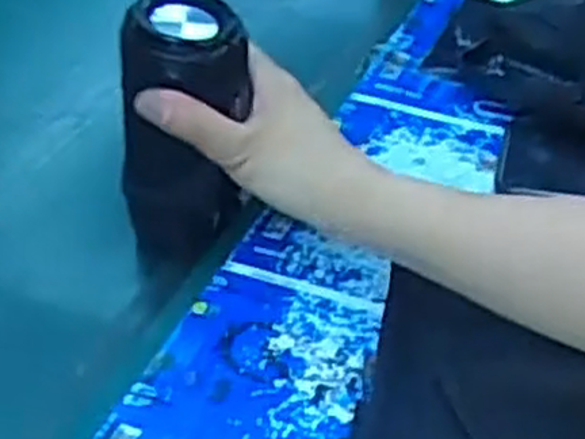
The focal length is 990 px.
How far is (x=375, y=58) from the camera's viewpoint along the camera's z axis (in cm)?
70.0

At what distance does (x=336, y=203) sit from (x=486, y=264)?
0.089 m

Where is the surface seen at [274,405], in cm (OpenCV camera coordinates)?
(-0.8, 8.9, 47.4)

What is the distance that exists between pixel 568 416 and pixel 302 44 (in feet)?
1.468

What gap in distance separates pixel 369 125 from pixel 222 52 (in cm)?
15.9

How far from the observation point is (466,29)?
0.687 m

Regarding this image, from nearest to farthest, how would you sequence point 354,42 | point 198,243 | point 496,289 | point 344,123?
point 496,289
point 198,243
point 344,123
point 354,42

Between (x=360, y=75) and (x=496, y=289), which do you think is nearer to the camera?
(x=496, y=289)

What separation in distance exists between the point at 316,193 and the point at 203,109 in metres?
0.071

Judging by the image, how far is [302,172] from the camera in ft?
1.672

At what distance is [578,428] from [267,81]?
23.9cm

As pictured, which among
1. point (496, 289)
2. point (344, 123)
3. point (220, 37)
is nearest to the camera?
point (496, 289)

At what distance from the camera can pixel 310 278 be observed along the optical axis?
21.24 inches

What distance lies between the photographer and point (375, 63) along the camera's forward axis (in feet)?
2.279

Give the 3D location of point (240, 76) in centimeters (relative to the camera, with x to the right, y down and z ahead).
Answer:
(-2.7, -7.4, 51.9)

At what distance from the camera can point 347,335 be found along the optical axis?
19.85 inches

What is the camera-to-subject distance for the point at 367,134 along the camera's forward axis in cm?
62.9

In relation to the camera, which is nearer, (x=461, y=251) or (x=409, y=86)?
(x=461, y=251)

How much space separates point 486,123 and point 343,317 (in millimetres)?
193

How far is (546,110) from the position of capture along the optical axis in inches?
24.14

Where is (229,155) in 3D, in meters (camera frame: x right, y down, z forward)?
(-0.032, -0.033, 0.508)

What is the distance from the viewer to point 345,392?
0.479 metres

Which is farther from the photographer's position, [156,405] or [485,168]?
[485,168]
